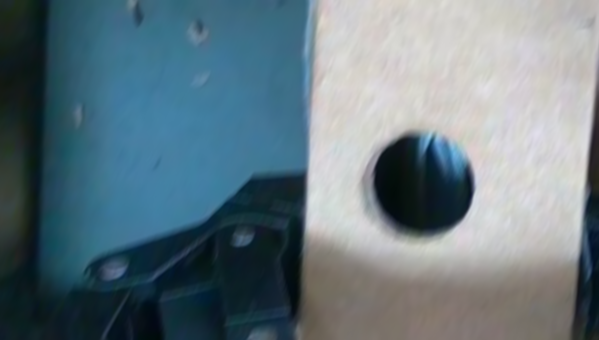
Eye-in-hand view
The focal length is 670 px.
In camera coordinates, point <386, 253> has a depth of 0.12 metres.
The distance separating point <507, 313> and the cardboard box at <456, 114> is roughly 0.04 metres.
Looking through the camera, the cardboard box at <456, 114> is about 0.11 metres away.
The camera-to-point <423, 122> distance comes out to 0.11 metres.
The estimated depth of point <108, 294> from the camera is 0.10 metres.
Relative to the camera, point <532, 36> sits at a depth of 0.11 metres.
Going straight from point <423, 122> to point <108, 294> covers 0.06 metres.
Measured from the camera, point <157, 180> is 0.35 metres away.
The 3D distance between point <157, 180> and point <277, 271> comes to 0.25 metres.
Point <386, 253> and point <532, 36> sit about 0.05 metres from each other.
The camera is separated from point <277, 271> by 0.11 metres.
